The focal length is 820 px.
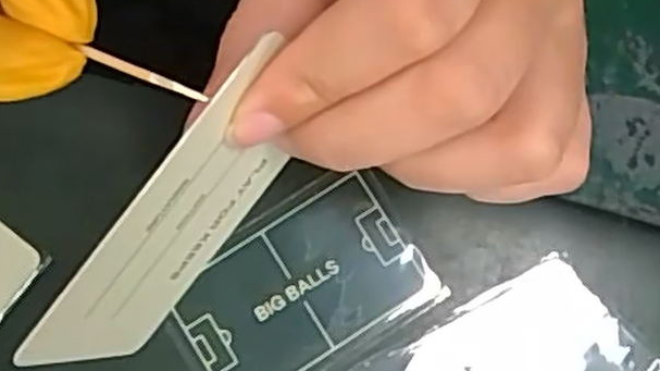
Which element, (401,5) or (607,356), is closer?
(401,5)

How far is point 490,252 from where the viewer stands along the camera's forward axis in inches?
11.34

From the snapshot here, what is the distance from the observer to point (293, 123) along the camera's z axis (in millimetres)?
168

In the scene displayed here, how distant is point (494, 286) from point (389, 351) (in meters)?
0.04

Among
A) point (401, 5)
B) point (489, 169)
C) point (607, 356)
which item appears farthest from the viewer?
point (607, 356)

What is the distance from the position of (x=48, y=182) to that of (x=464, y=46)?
183 mm

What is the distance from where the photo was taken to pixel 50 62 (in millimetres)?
161

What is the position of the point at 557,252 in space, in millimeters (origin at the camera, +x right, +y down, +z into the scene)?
(79, 23, 287)

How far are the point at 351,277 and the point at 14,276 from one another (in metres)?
0.12

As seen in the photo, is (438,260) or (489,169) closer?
(489,169)

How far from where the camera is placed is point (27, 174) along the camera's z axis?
28.6 centimetres

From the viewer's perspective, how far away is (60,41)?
0.526 ft

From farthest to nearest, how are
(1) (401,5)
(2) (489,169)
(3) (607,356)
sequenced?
(3) (607,356)
(2) (489,169)
(1) (401,5)

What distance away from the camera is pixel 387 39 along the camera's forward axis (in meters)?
0.15

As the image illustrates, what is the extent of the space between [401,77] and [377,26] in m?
0.01

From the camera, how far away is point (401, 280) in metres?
0.29

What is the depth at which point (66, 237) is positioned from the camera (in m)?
0.28

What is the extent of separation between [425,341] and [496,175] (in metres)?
0.13

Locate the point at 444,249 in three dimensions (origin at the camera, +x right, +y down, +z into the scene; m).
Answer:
(0.040, 0.022, 0.289)

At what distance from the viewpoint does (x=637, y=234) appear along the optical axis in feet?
0.96

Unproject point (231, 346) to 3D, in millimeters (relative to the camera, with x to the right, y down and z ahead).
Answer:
(-34, 54, 281)

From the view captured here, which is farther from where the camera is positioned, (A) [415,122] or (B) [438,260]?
(B) [438,260]

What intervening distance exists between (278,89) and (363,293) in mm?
138
